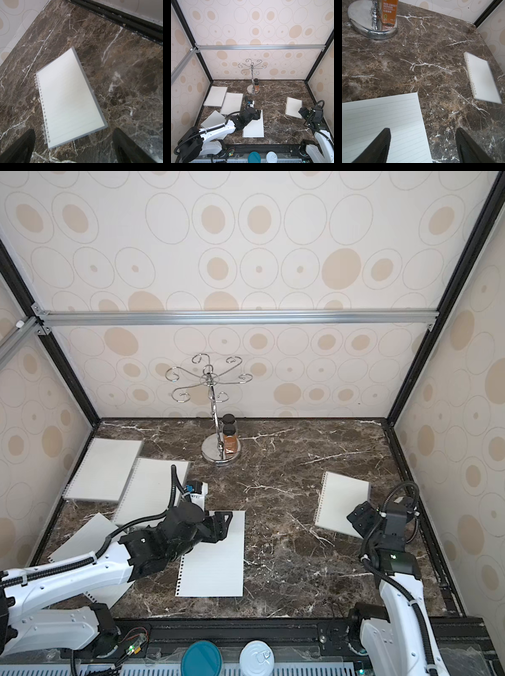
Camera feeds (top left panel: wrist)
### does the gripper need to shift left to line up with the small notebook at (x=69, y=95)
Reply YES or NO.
YES

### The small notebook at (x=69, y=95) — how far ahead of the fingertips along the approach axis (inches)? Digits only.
5.2

